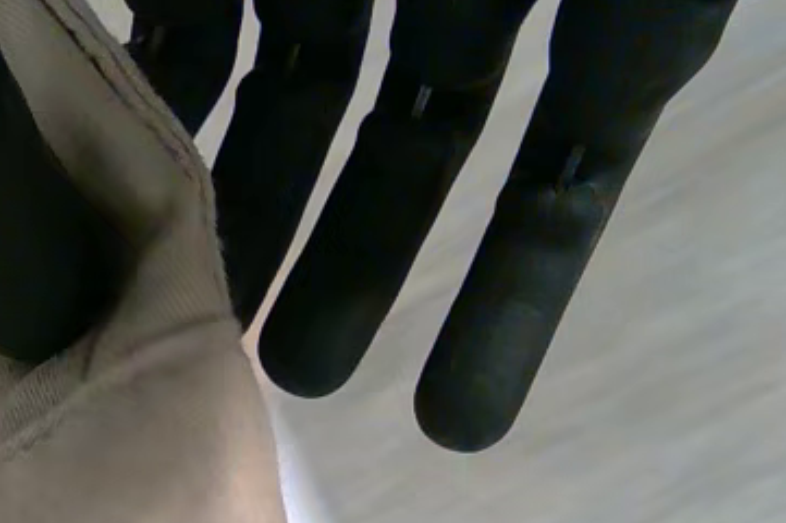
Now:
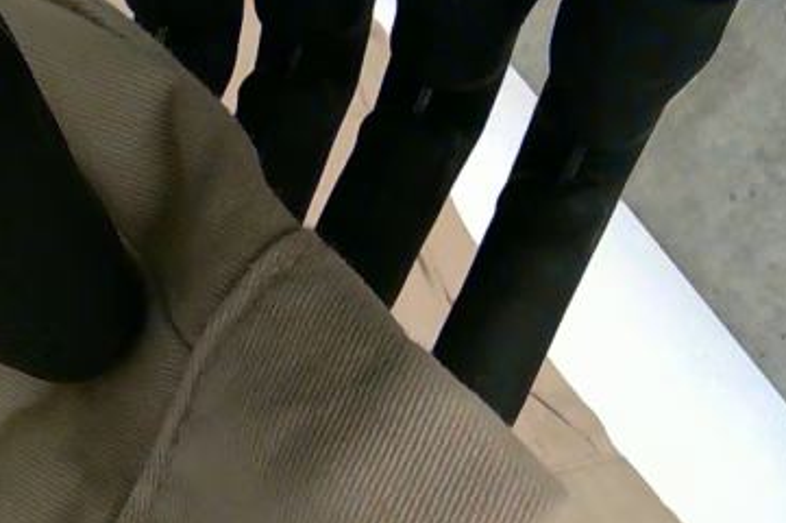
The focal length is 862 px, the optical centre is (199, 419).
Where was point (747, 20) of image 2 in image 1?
[418, 313]
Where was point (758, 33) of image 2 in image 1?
[426, 329]
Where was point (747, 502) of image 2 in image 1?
out of view
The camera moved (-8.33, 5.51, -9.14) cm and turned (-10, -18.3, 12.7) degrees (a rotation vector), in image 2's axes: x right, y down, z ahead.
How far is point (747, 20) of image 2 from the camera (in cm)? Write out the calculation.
Match in image 1: (418, 313)
Lens distortion: too large to triangulate
Depth ≈ 58.5 cm
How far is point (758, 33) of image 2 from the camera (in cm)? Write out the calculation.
Match in image 1: (426, 329)
Lens distortion: too large to triangulate
Depth ≈ 58.3 cm
